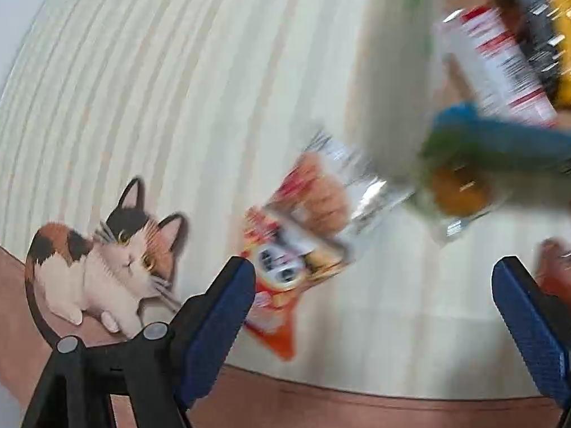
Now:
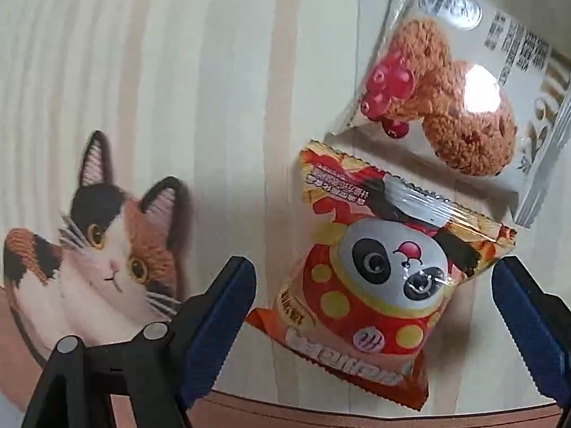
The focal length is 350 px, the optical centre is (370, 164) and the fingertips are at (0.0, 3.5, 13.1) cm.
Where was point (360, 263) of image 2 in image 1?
[260, 261]
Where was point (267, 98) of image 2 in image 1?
[237, 181]
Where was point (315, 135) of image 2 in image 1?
[255, 203]
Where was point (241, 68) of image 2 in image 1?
[226, 161]
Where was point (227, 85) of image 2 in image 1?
[218, 171]
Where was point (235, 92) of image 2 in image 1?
[221, 175]
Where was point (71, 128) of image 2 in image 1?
[117, 170]
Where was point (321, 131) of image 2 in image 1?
[258, 202]
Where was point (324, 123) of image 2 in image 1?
[262, 198]
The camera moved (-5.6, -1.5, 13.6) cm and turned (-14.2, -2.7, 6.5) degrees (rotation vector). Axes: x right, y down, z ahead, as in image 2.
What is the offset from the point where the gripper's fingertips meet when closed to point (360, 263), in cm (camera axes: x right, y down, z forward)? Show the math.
Match in image 1: (260, 261)
Lens distortion: too large to triangulate
Depth ~ 11.6 cm
Right of the camera = (x - centre x) * depth / focal length = (360 - 370) * 11.6 / 350 = -0.3 cm
Down from the camera = (y - centre y) * depth / focal length = (263 - 164) * 11.6 / 350 = 3.3 cm
Offset = (right, down, depth) - fingertips = (-0.3, 3.3, 11.6) - (0.0, 3.5, 13.1) = (-0.3, -0.2, -1.5) cm
Would the fingertips close on that exact spot? yes
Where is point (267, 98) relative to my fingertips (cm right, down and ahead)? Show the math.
Match in image 1: (237, 181)
Lens distortion: too large to triangulate
Depth ~ 14.1 cm
Right of the camera ~ -4.3 cm
Down from the camera ~ -2.8 cm
Offset = (right, down, depth) - fingertips = (-4.3, -2.8, 14.1) - (0.0, 3.5, 13.1) = (-4.3, -6.3, 1.0) cm
Would the fingertips close on that exact spot? no
